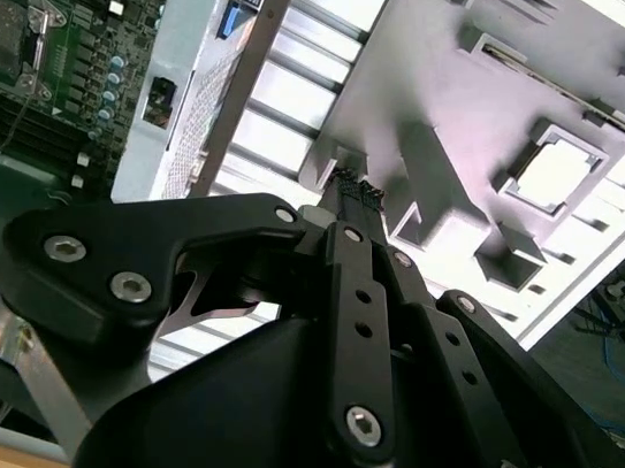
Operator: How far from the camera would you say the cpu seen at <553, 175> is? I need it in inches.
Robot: 13.6 inches
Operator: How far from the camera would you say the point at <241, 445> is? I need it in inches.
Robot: 2.4 inches
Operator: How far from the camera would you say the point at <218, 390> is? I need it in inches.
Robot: 2.6 inches
